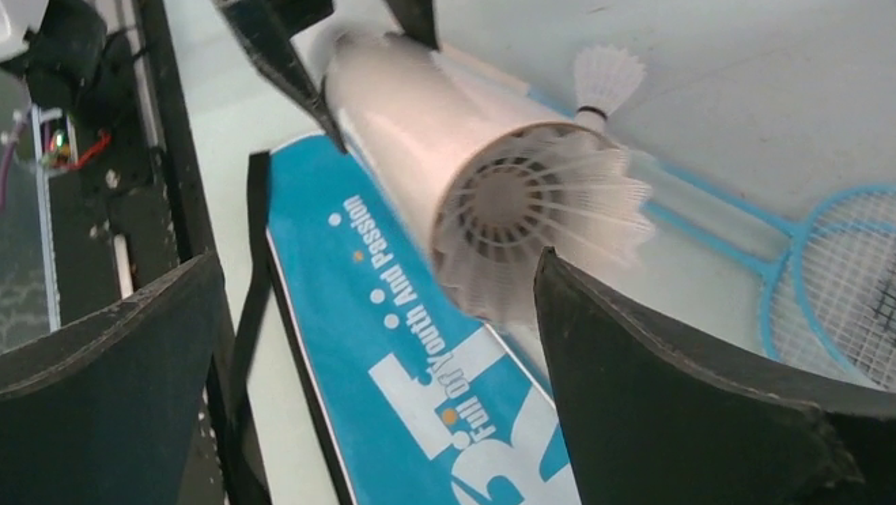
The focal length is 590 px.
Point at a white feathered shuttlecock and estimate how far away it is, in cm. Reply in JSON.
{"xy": [544, 193], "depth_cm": 19.1}
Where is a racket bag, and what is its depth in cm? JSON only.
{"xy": [431, 409], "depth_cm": 45.7}
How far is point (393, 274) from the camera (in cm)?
49.6
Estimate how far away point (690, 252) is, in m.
0.494
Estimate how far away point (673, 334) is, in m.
0.095
